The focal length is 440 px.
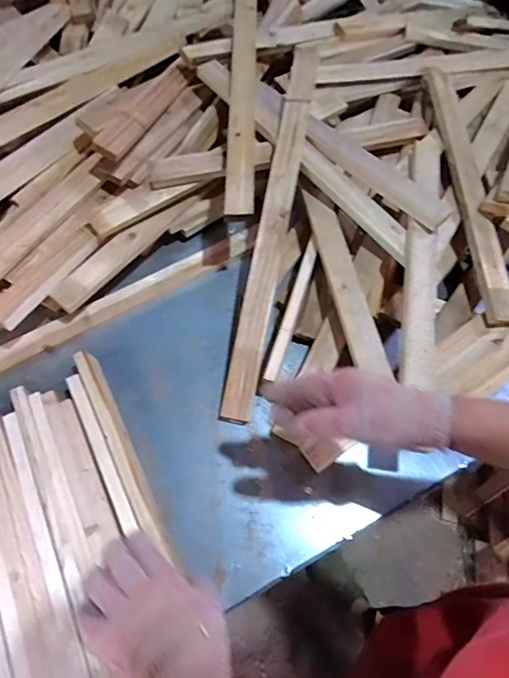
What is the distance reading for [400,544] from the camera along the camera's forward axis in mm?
1282

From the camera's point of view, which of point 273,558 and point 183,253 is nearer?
point 273,558

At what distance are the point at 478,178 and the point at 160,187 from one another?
54.7 centimetres

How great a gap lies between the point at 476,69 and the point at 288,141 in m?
0.526

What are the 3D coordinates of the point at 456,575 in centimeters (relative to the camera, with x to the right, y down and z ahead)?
(57.2, 67.0, 124.3)

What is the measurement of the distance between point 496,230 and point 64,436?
709 mm

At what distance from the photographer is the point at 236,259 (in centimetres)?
75.1

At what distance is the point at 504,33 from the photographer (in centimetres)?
105.1

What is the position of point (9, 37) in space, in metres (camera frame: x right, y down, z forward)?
(-0.428, -0.528, 0.767)

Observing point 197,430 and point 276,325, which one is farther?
point 276,325

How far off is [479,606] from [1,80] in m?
1.037

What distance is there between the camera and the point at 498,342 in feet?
2.083

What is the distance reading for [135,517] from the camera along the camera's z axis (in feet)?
1.673

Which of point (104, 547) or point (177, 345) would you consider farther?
point (177, 345)

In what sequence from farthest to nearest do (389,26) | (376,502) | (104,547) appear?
1. (389,26)
2. (376,502)
3. (104,547)

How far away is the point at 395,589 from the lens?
1.237 m

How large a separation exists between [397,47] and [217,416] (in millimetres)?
902

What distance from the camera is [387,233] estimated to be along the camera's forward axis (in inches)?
26.37

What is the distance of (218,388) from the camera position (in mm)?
634

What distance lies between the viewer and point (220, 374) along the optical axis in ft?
2.114

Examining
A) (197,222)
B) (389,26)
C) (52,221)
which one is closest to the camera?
(52,221)

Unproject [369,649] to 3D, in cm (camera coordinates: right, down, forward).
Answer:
(19.5, 52.7, 74.4)

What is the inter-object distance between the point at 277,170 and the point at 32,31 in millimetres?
524
